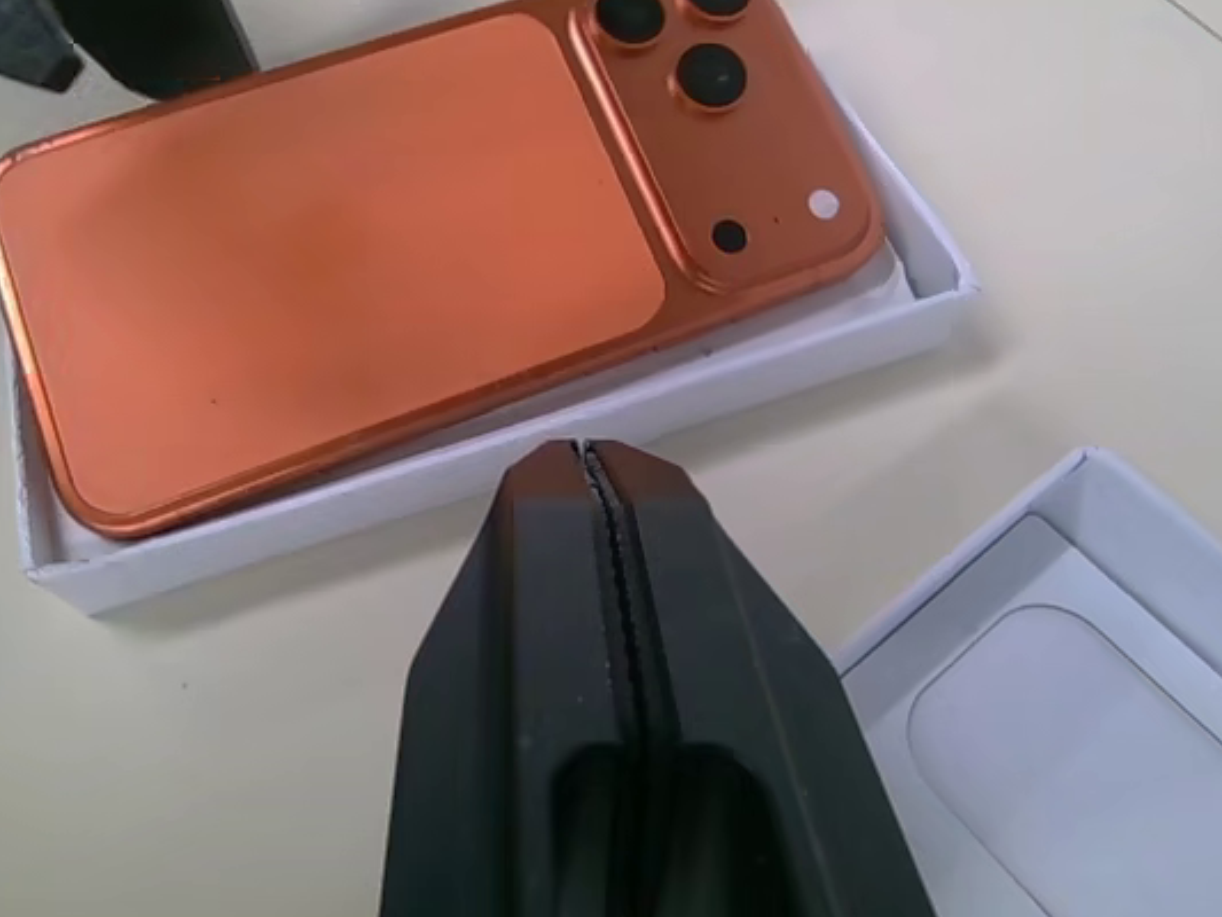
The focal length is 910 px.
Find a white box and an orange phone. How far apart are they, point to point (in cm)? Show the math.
White box: at (897, 308), depth ≈ 17.9 cm
Orange phone: at (601, 140), depth ≈ 18.5 cm
Offset in the image plane ≈ 6.8 cm
Depth offset = 18.5 - 17.9 = 0.6 cm
Total distance = √(offset in the image plane² + depth offset²) = √(6.8² + 0.6²) = 6.8 cm
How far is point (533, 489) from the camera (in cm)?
8.2
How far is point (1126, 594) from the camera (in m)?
0.172
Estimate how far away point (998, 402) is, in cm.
19.2
